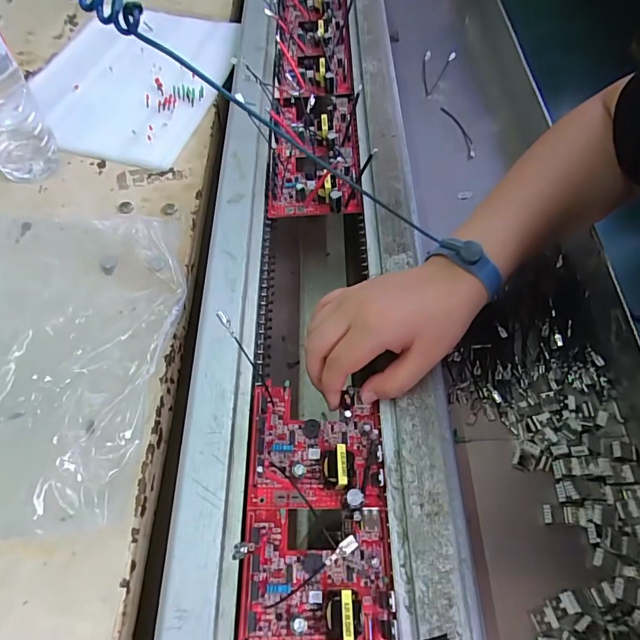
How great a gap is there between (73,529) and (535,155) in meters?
0.458

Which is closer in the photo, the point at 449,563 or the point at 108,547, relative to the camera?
the point at 449,563

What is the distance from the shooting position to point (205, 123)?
538 mm

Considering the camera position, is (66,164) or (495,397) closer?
(495,397)

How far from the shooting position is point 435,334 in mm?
313

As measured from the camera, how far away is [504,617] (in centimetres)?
48.4

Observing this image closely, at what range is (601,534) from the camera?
0.315m

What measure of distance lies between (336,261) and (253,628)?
1.264ft

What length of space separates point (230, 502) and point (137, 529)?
72 millimetres

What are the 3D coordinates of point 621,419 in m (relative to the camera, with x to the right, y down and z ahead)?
(0.250, 0.083, 0.365)

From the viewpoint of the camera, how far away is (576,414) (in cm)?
36.1

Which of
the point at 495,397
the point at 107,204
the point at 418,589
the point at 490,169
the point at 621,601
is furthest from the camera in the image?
the point at 490,169

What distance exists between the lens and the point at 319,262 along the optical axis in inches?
21.26

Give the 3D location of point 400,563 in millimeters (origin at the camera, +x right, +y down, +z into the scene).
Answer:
(51, 155, 280)

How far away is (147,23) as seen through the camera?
0.602 meters

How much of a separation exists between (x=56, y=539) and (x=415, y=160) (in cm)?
50.0

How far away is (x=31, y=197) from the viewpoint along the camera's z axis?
0.461m

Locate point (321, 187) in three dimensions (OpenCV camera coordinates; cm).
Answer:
(0.1, -12.9, 42.9)

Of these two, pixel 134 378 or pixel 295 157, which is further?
pixel 295 157

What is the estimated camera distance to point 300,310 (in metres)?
0.509

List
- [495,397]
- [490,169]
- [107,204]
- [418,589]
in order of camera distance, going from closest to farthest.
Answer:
[418,589] → [495,397] → [107,204] → [490,169]

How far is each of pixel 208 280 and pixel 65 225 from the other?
0.178 metres

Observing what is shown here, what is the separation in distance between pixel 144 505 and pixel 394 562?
0.594 ft
